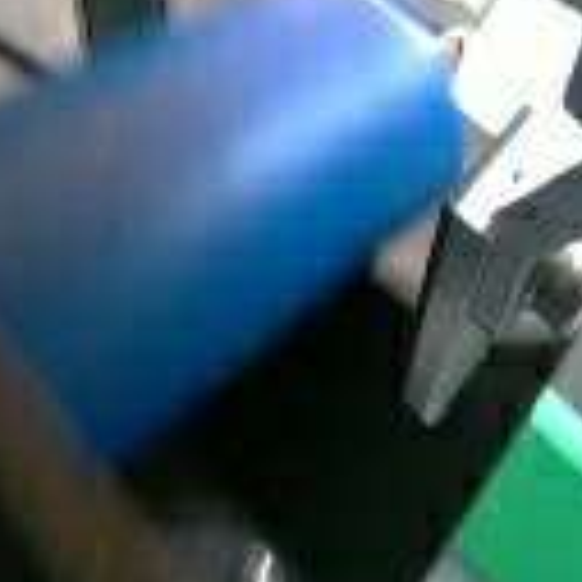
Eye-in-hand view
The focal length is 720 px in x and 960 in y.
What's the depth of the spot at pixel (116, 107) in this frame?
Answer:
4.0 inches
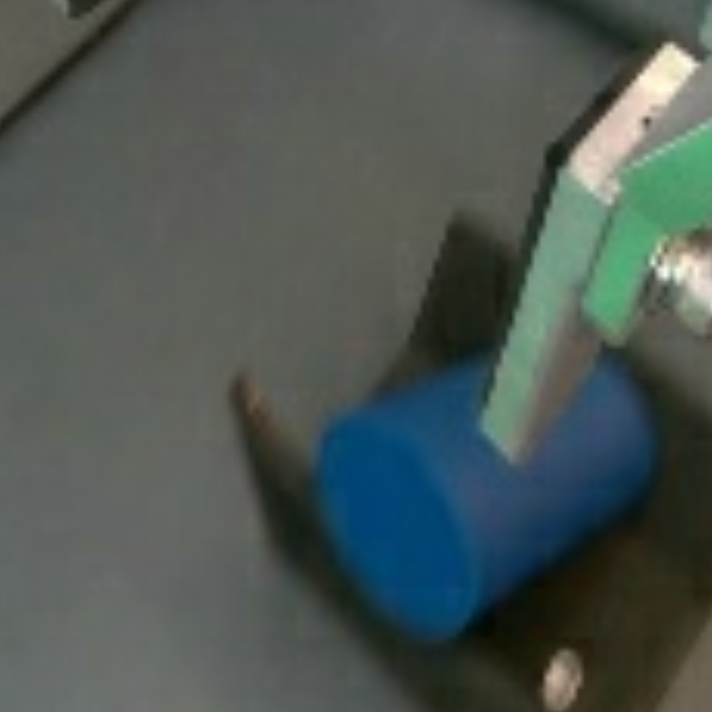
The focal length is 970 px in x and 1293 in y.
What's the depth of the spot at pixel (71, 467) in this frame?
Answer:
14.1 inches
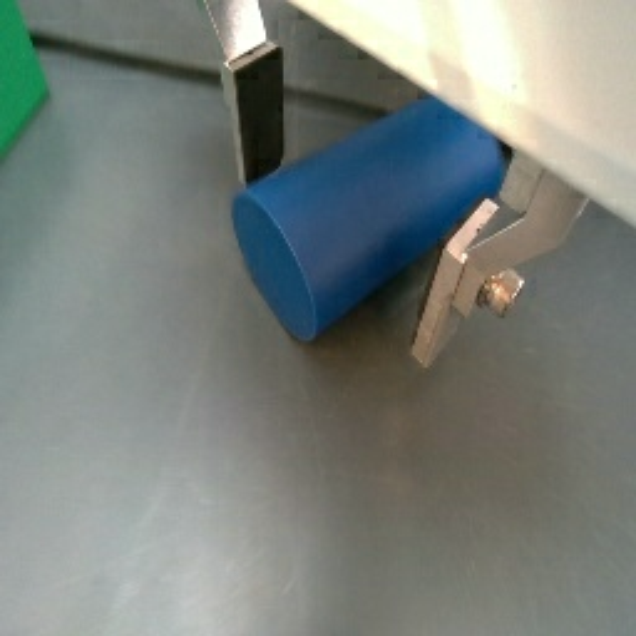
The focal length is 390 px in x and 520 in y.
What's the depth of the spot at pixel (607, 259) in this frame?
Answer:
6.9 inches
